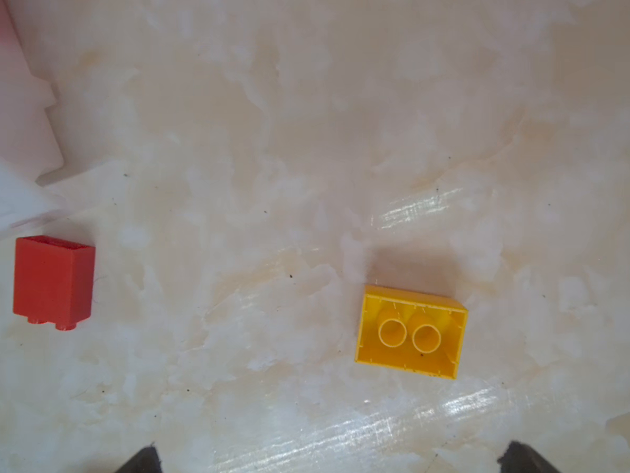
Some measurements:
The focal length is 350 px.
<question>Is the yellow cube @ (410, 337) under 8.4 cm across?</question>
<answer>Yes.</answer>
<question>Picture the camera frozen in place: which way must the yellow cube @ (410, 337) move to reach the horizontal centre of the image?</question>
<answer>left</answer>
